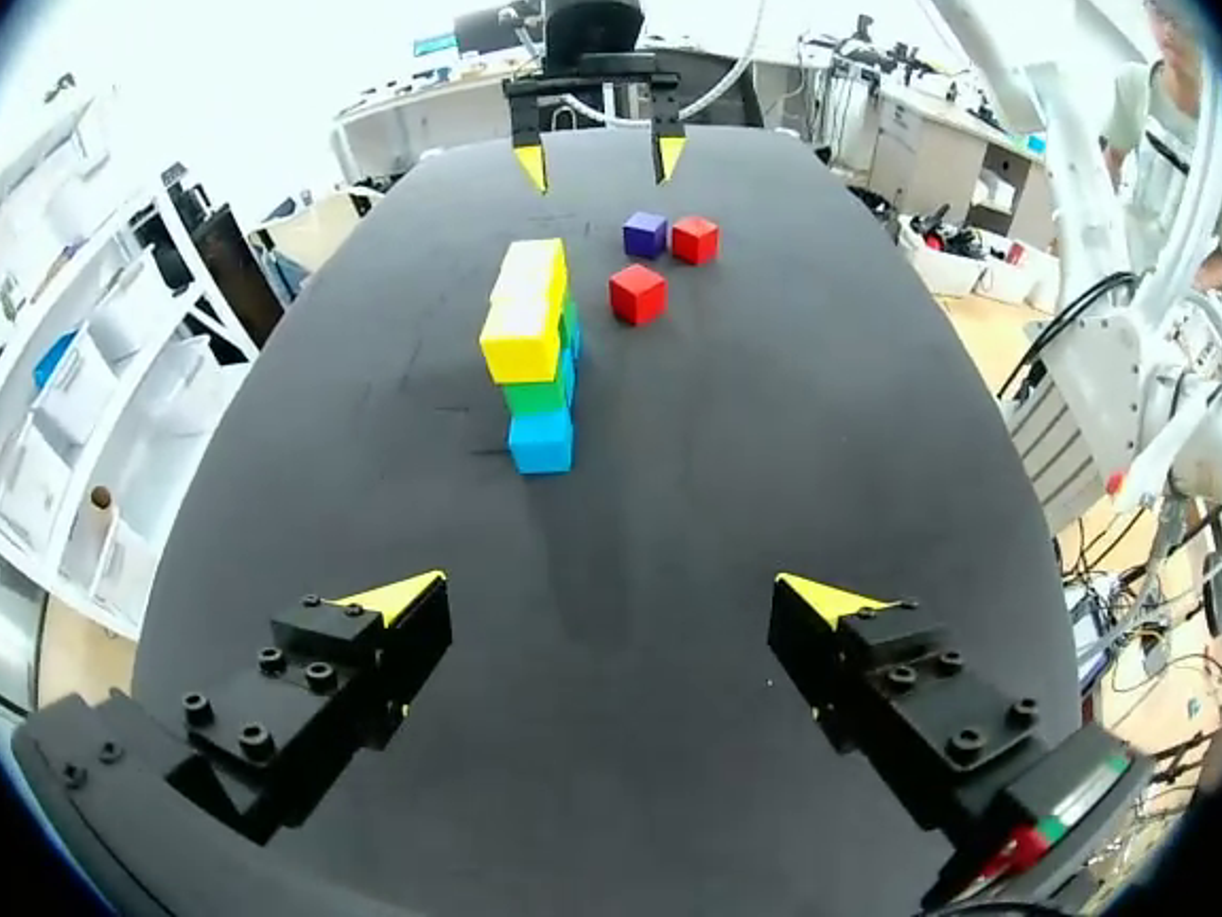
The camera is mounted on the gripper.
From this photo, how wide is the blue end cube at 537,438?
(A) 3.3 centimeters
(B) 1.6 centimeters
A
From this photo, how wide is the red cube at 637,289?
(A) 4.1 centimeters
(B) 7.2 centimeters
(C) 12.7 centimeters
A
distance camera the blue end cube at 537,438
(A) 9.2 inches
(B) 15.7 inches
A
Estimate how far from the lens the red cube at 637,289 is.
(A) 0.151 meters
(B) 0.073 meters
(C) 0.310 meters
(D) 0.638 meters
C
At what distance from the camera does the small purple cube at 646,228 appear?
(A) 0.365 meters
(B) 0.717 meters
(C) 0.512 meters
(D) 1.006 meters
A
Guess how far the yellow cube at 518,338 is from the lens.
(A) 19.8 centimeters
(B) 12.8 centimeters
A
